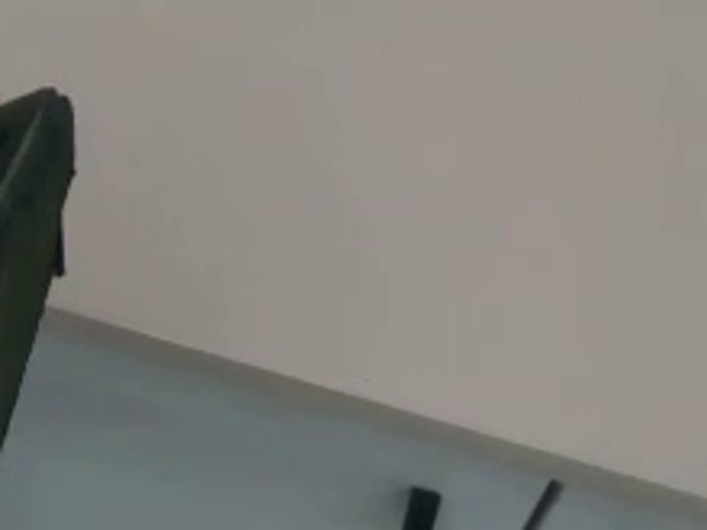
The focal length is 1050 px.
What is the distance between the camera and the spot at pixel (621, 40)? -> 40.1 centimeters
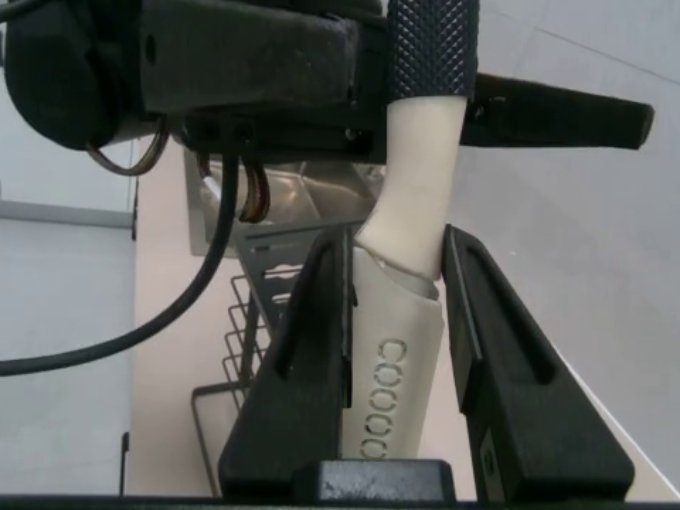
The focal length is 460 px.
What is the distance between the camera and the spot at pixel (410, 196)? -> 11.0 centimeters
